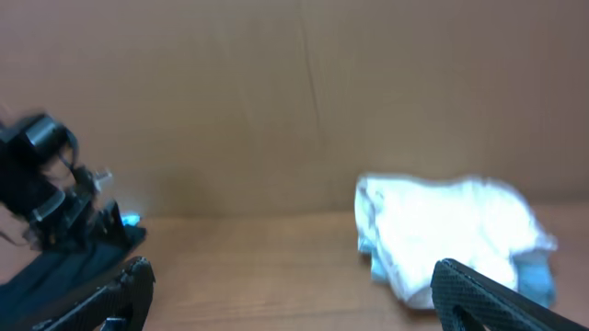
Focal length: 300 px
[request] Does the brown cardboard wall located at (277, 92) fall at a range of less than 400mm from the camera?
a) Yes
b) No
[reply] b
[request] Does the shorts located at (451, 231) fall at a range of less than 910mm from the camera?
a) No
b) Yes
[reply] b
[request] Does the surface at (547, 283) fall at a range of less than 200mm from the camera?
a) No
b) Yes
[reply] a
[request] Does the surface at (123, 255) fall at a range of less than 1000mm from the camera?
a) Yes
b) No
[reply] a
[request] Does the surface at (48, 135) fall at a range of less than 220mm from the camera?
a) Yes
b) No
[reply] b
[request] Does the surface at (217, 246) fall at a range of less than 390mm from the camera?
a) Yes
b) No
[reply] b
